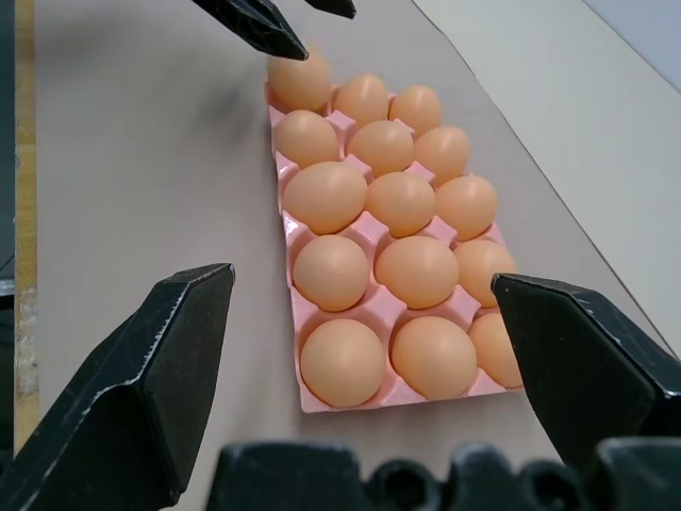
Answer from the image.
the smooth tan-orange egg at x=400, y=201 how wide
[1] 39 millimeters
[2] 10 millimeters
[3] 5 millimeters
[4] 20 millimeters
[1]
